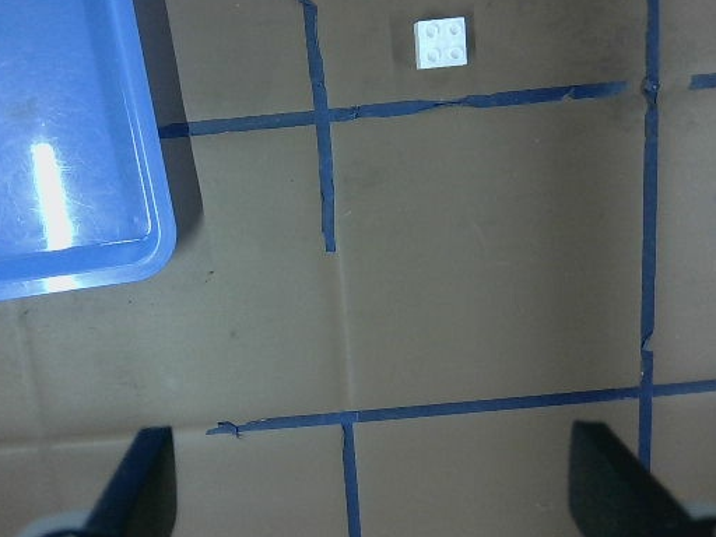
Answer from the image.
1. how far in front of the tool tip is the shallow glossy blue plastic tray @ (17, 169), along the approach
Tell me briefly.
That'd be 32.5 centimetres.
2. You're looking through the wrist camera. How would you move to aim straight at the shallow glossy blue plastic tray? Reply in plain English.
23.6 centimetres to the left and 4.7 centimetres up, then it's aligned.
